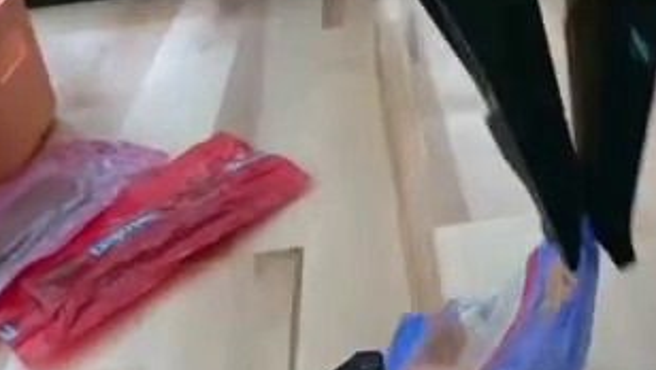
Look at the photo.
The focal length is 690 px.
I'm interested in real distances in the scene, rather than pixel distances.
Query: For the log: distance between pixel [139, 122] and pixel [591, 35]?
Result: 251 millimeters.
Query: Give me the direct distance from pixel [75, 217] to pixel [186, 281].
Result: 60 millimeters.
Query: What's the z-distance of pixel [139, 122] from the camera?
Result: 334 millimeters.
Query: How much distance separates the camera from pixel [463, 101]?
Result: 296 millimeters.
